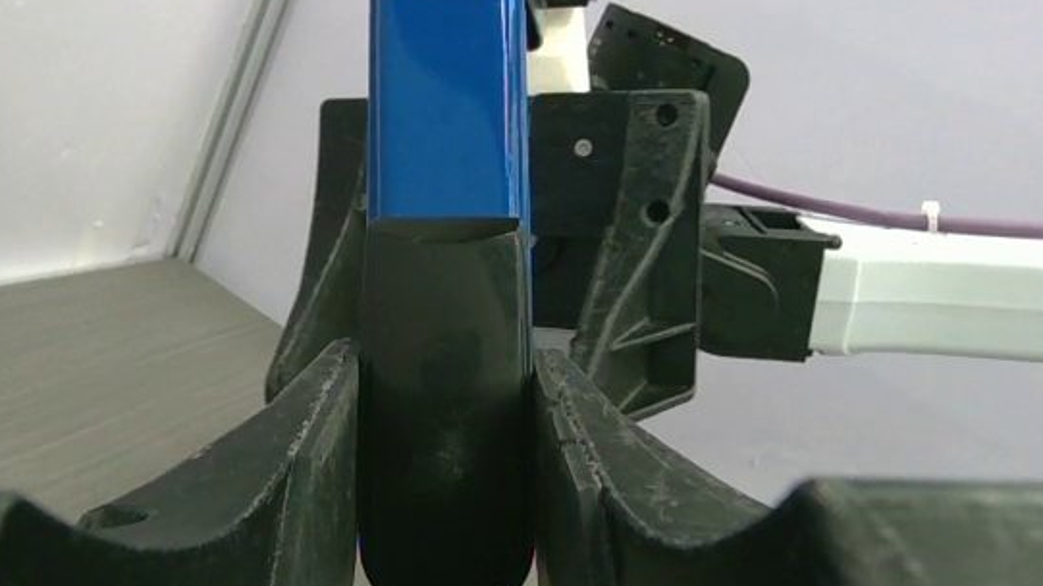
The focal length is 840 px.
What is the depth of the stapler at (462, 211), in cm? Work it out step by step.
Physical span ≈ 2.6 cm
Edges: (367, 212), (529, 211)
Span in the image = √((529 - 367)² + (212 - 211)²) = 162 px
Distance = focal length · physical span / span in the image = 840 · 2.6 / 162 = 13.5 cm
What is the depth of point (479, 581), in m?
0.12
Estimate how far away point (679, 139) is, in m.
0.26
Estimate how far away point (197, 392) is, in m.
0.74
